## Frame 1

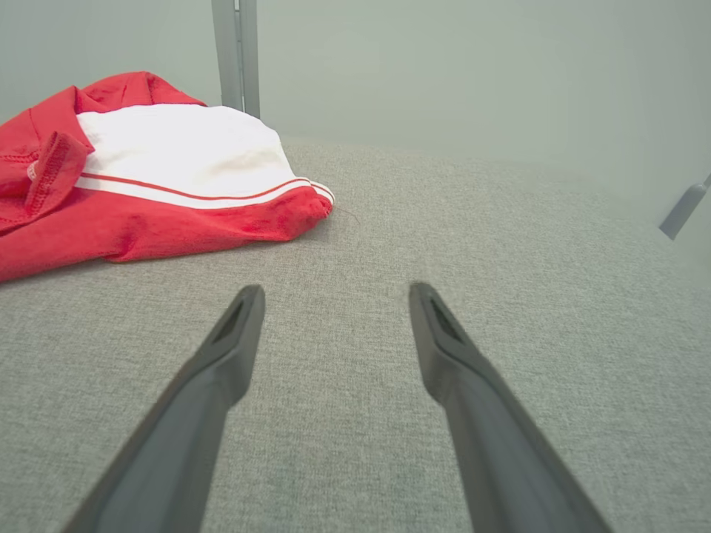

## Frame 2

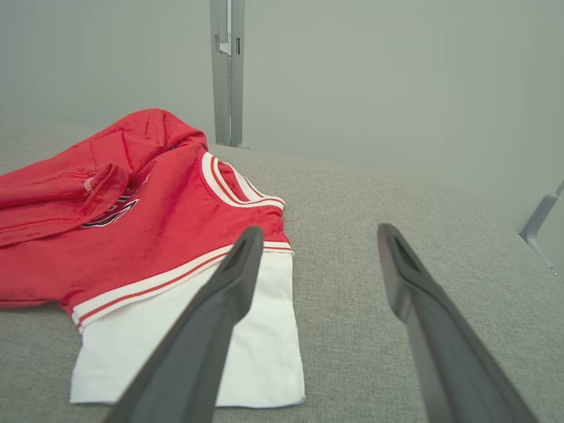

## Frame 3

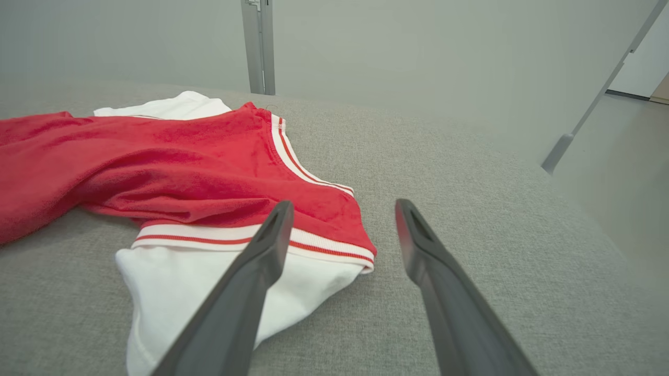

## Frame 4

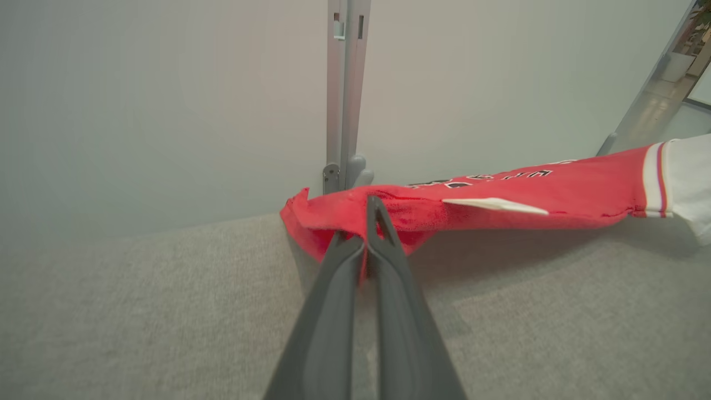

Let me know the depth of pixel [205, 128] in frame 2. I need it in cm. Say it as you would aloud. Eighty-one centimetres.
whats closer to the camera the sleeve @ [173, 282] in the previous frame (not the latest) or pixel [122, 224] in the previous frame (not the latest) The sleeve @ [173, 282] in the previous frame (not the latest).
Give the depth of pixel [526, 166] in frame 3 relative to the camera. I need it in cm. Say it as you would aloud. Thirty-five centimetres.
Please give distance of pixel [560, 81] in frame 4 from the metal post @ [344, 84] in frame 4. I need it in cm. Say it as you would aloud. Fifty-six centimetres.
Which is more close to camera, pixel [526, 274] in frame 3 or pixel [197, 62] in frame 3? Pixel [526, 274] in frame 3.
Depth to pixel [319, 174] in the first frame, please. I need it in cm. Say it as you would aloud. Thirty-three centimetres.
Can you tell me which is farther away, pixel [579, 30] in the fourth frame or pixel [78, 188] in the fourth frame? Pixel [579, 30] in the fourth frame.
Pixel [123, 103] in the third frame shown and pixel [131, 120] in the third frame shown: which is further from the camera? Pixel [123, 103] in the third frame shown.
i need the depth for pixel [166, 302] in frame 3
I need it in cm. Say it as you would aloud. Fourteen centimetres.
